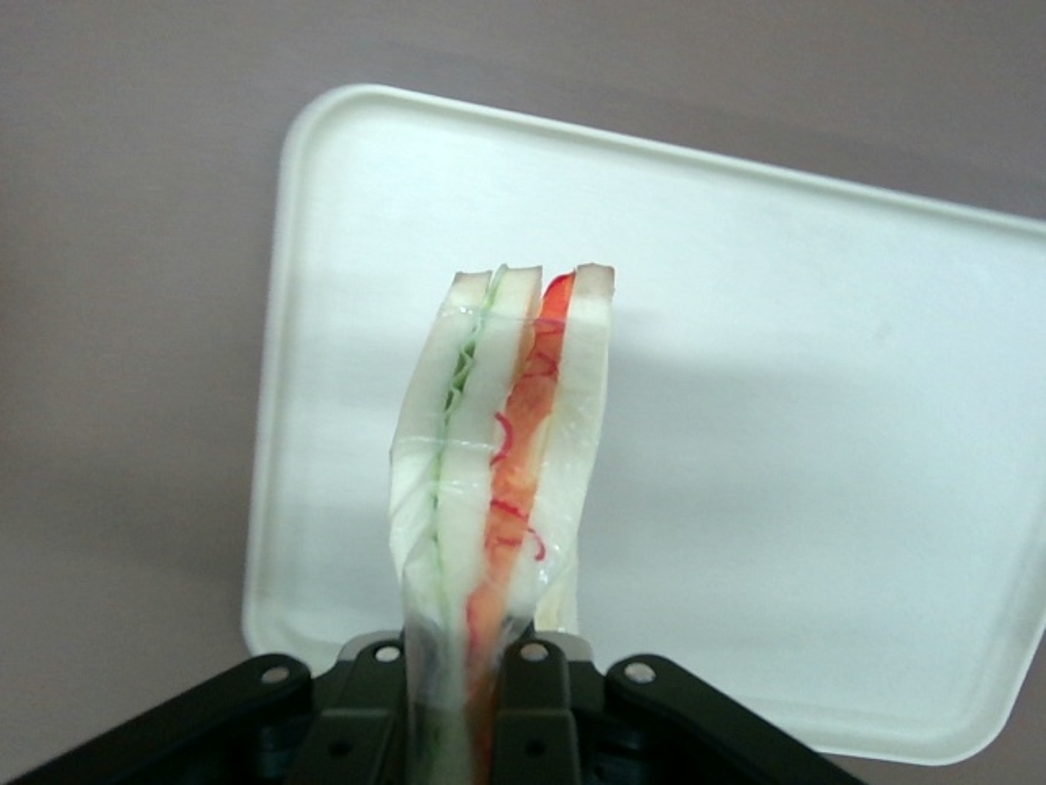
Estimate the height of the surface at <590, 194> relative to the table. 0mm.
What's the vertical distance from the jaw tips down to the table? 127mm.
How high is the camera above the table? 274mm.
